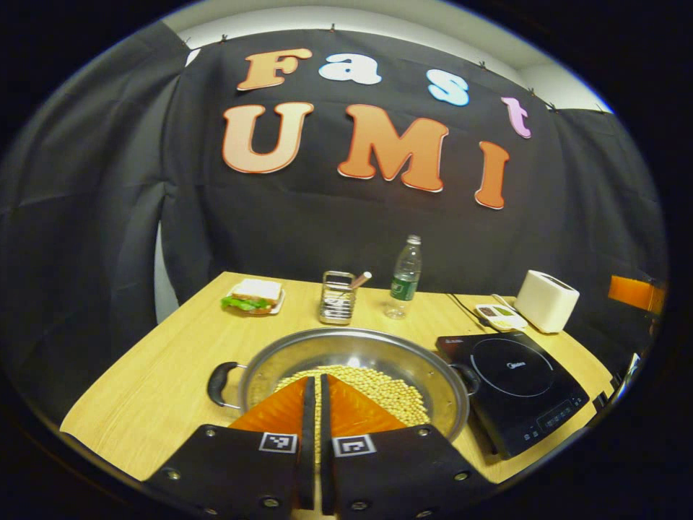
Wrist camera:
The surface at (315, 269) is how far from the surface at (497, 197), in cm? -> roughly 76.1 cm
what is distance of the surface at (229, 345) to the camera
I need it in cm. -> roughly 36.2 cm
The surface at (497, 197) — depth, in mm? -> roughly 711 mm
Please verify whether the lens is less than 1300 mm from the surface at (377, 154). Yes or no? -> yes
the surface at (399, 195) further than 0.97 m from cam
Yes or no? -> no
